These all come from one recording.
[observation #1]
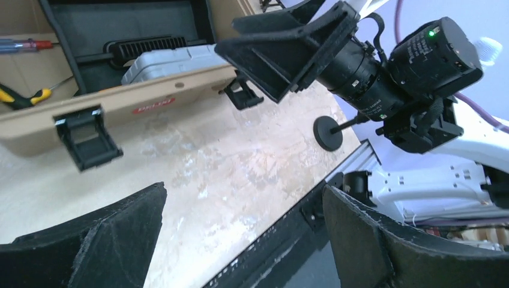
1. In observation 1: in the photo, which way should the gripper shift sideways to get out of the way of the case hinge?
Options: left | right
right
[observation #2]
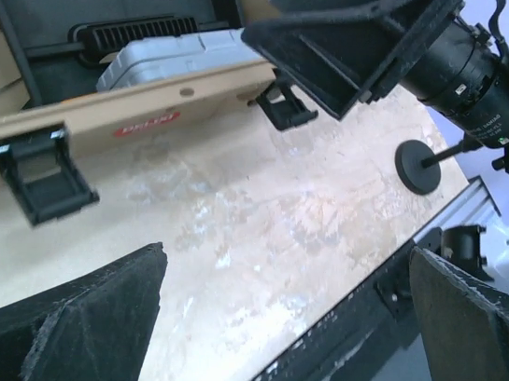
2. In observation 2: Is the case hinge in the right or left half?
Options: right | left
left
